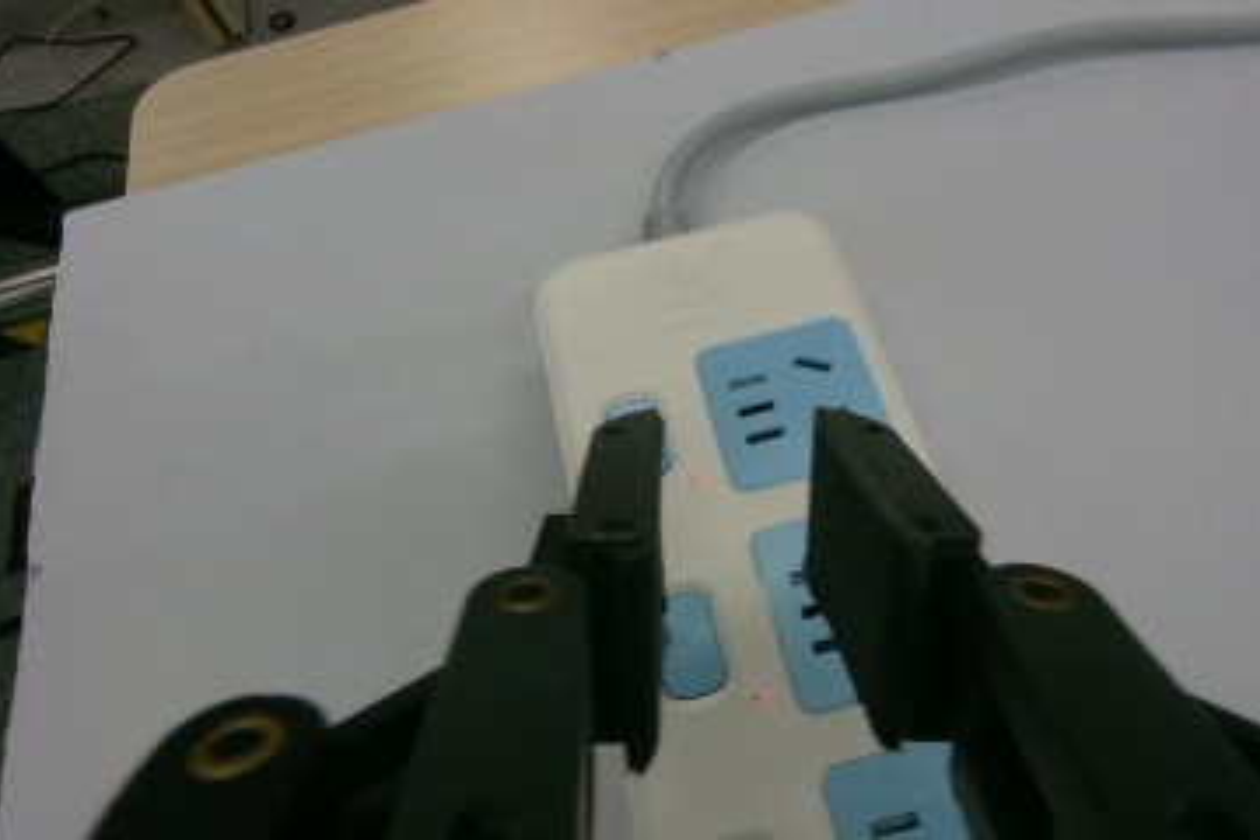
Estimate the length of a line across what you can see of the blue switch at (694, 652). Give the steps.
Physical size ≈ 1.8 cm
Edge pixels: (694, 593), (694, 698)
Size in the image = 698 - 593 = 105 px
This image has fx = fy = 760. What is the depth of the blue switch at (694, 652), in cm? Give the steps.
Distance from the camera = focal length * physical size / size in the image = 760 * 1.8 / 105 = 13.0 cm
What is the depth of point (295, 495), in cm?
18.7
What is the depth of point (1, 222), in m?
1.00
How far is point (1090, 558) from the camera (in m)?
0.17
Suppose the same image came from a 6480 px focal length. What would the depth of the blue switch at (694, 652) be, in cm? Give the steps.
Distance from the camera = focal length * physical size / size in the image = 6480 * 1.8 / 105 = 111.1 cm
